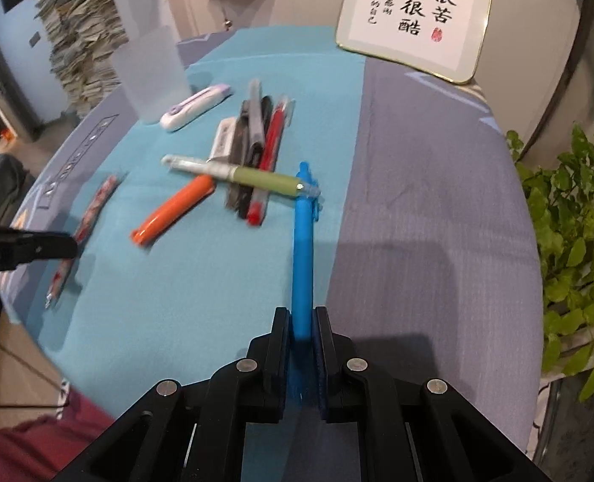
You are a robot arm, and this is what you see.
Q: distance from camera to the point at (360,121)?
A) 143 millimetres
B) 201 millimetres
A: B
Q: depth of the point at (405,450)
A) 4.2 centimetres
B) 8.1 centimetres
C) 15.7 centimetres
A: A
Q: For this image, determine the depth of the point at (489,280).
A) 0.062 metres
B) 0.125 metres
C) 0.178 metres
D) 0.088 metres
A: B
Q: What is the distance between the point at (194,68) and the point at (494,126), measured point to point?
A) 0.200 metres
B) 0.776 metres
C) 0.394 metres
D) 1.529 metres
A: C
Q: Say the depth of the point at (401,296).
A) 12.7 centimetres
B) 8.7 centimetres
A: A
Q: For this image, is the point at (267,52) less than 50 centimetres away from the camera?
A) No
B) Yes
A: B
